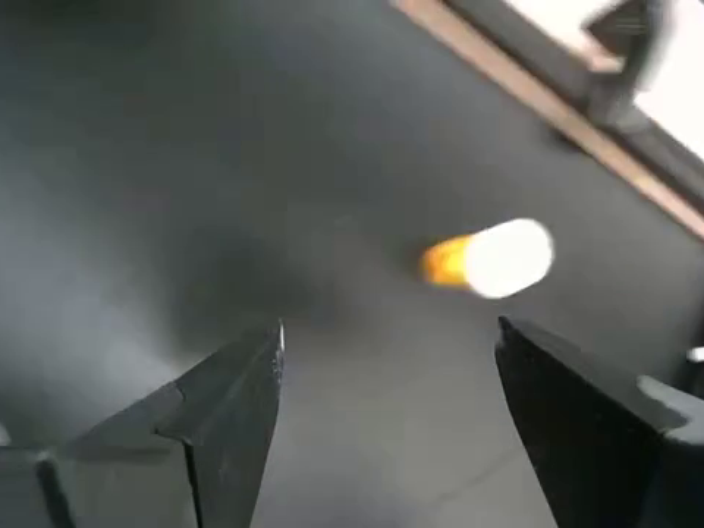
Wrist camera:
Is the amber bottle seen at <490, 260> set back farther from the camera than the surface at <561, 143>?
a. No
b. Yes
a.
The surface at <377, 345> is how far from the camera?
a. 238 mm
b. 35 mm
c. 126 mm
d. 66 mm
a.
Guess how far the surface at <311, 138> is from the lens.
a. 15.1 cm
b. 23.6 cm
b.
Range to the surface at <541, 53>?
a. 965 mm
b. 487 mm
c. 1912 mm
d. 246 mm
d.
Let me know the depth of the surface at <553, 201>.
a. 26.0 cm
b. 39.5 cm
a.
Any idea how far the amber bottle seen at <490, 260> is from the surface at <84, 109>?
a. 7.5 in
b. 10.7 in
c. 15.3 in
a.
